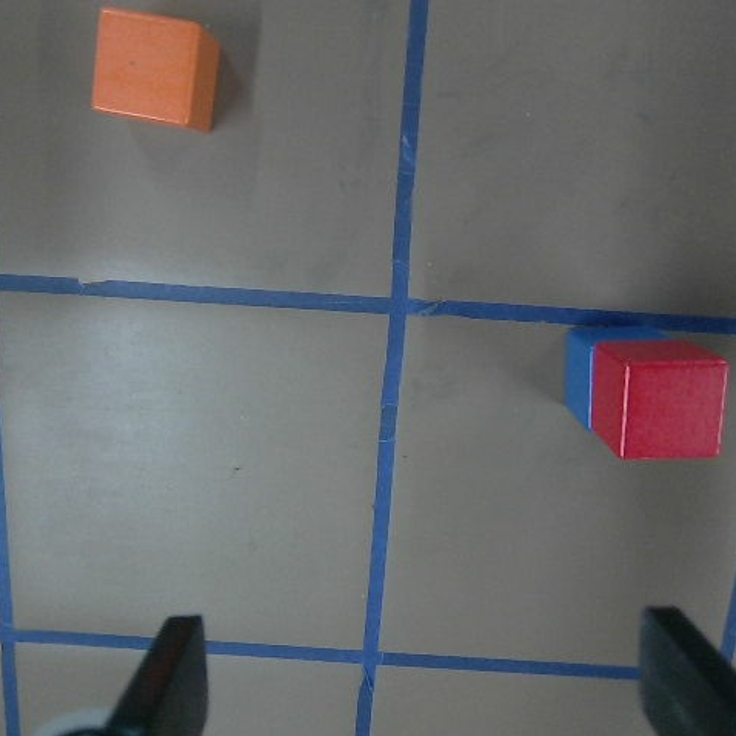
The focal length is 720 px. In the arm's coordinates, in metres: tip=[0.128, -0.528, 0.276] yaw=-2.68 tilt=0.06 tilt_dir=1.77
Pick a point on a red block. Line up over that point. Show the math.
Red block: at (658, 404)
Spot straight below the gripper: (392, 385)
Offset right in the image ≈ 0.123 m
Offset up in the image ≈ 0.008 m (measured in the arm's xy plane; from this camera angle, the point appears below the landing spot)
Image right, in the arm's axes = (cos(yaw), sin(yaw)) = (cos(-2.68), sin(-2.68)) = (-0.895, -0.445)
Image up, in the arm's axes = (-sin(yaw), cos(yaw)) = (0.445, -0.895)
Move = offset right × image right + offset up × image up = 0.123 × (-0.895, -0.445) + 0.008 × (0.445, -0.895) = (-0.107, -0.062) m
New position = tip + move = (0.128, -0.528) + (-0.107, -0.062) = (0.021, -0.590) m
Length of the move = √((-0.107)² + (-0.062)²) = 0.124 m
Lined up before the move (within 0.02 m)? 0.124 ≥ 0.02, so no
